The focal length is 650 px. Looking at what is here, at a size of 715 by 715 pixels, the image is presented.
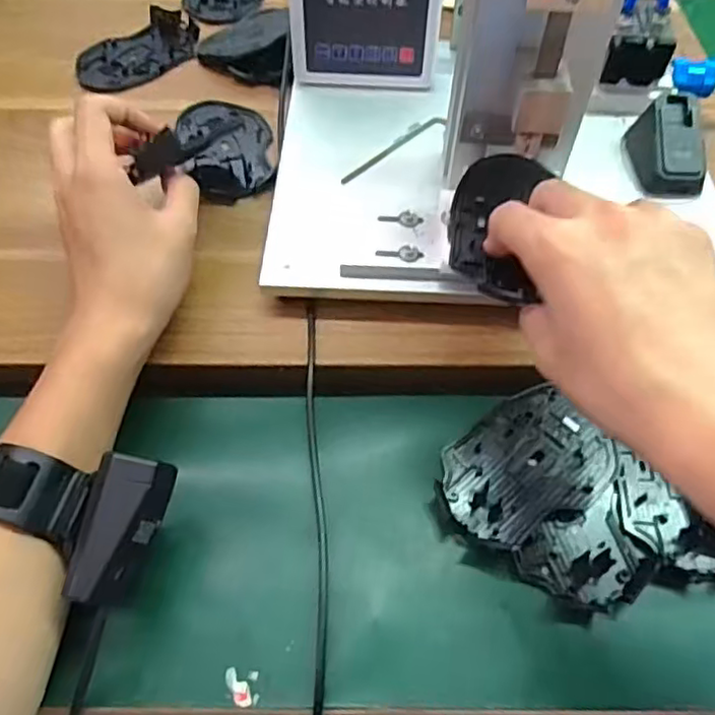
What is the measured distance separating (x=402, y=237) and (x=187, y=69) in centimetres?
30.0

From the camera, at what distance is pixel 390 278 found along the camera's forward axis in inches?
15.68

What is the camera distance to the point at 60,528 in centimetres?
30.9

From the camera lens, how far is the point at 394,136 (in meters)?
0.471

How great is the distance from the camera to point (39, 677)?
0.302 m

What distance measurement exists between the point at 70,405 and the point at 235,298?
128 mm

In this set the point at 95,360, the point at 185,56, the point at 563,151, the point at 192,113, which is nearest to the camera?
the point at 95,360

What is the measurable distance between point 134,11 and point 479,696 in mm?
696

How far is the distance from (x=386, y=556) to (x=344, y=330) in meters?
0.137

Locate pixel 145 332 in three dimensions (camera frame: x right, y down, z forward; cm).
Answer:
(-11.6, -1.4, 35.6)

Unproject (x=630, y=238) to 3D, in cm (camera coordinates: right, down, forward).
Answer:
(10.8, -4.7, 25.7)

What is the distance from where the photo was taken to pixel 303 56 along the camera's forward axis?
1.608 ft

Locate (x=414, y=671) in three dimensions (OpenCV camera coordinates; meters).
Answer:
(0.029, 0.158, 0.325)

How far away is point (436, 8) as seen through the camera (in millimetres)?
459

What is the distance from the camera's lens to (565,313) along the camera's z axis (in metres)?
0.264

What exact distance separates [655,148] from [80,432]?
1.307 feet

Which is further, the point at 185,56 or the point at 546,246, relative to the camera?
the point at 185,56

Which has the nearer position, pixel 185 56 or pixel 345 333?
pixel 345 333

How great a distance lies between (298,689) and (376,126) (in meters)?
0.372

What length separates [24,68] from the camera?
0.614 m

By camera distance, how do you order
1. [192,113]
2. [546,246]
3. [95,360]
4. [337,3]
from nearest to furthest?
[546,246]
[95,360]
[337,3]
[192,113]

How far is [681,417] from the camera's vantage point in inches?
9.27
